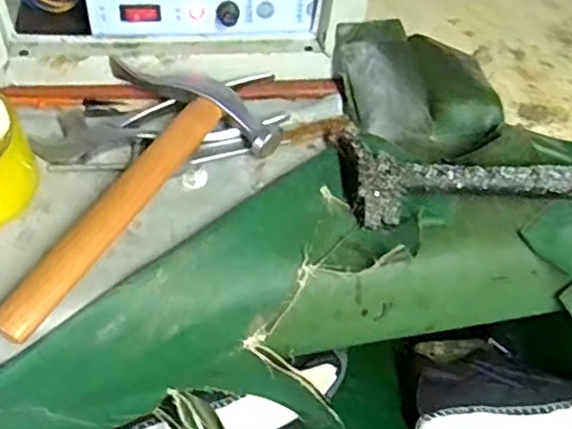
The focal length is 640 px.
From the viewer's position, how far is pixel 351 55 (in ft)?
1.676

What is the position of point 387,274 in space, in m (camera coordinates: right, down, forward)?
(0.071, 0.042, 0.450)

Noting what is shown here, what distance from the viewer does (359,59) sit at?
51.2 cm

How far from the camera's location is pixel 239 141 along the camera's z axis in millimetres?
497

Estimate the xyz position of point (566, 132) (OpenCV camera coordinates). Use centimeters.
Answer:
(23.4, -6.8, 54.5)

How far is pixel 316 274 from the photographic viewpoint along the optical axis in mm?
431

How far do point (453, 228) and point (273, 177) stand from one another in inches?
5.32

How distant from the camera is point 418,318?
1.567 ft

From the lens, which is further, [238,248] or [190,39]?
[190,39]

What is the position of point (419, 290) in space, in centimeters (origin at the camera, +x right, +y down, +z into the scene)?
(9.5, 5.4, 46.2)

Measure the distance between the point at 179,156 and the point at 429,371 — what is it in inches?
17.35

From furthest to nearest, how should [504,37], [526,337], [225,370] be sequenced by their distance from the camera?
1. [526,337]
2. [504,37]
3. [225,370]

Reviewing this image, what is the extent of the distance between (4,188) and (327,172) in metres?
0.232

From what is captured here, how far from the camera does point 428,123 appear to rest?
519 mm

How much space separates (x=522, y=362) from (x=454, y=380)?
0.356ft

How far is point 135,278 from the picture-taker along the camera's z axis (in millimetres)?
419

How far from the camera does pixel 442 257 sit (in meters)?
0.455

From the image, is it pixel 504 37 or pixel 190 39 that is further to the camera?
pixel 504 37

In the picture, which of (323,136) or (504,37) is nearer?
(323,136)

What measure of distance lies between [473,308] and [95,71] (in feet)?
1.132

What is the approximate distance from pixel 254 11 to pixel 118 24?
0.351ft

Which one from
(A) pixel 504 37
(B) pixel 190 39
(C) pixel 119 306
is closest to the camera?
(C) pixel 119 306

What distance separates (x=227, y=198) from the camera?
1.543ft
